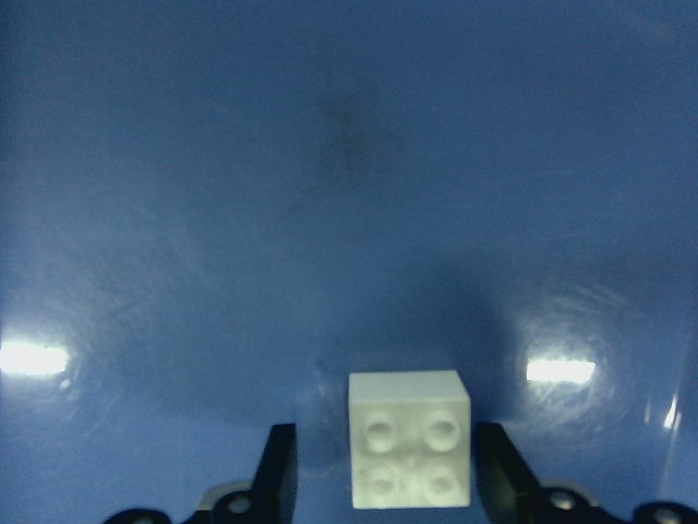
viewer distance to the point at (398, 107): 14.0 cm.
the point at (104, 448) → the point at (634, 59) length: 19.4 cm.
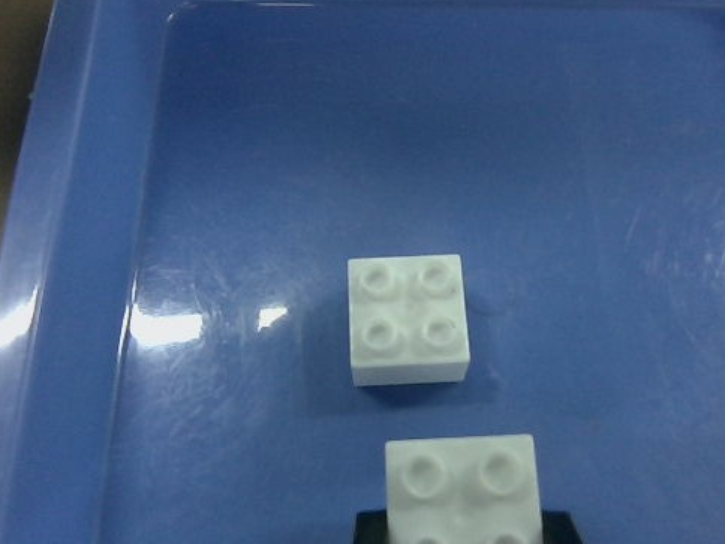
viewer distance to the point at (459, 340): 18.6 cm.
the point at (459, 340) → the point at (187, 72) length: 14.0 cm.
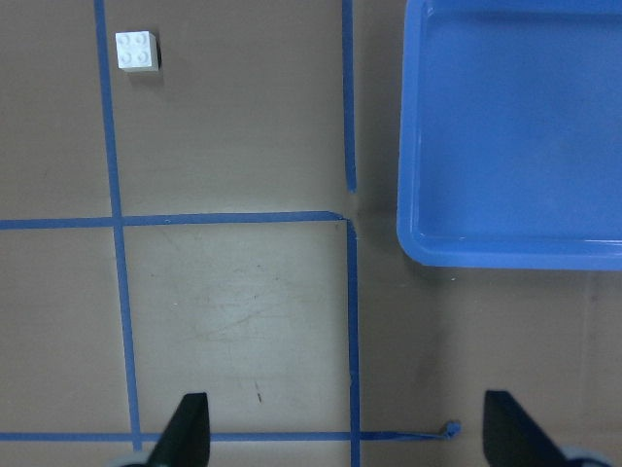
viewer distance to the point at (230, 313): 47.3 cm.
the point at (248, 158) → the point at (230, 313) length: 16.2 cm.
